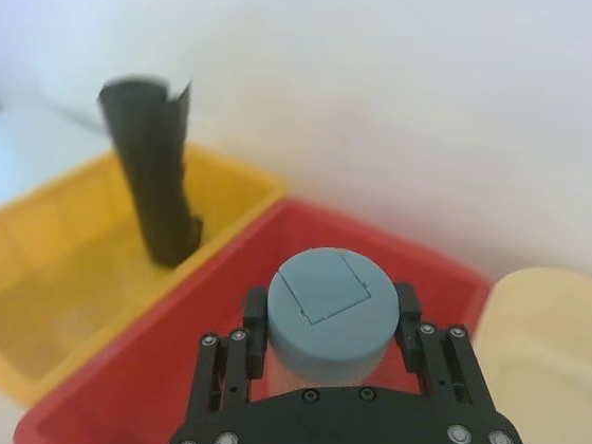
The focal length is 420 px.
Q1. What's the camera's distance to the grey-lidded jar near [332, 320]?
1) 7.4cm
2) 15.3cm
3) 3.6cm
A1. 2

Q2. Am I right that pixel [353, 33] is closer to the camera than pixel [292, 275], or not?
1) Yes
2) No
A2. 2

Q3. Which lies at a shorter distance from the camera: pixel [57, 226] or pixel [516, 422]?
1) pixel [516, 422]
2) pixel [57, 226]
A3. 1

